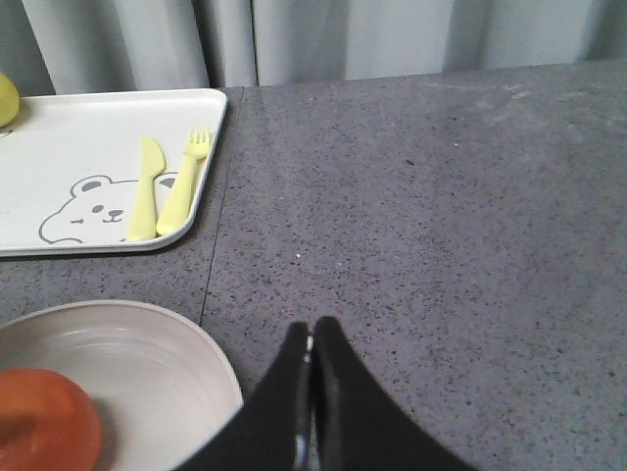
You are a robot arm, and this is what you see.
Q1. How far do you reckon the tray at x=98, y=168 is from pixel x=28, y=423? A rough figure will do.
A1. roughly 297 mm

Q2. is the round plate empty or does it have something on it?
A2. has something reddish-orange on it

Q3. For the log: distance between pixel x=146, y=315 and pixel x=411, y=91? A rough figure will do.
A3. roughly 401 mm

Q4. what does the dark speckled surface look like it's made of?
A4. it looks like it's made of stone, maybe granite.

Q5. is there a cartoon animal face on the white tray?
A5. yes, there's a simple bear-like face drawn on it.

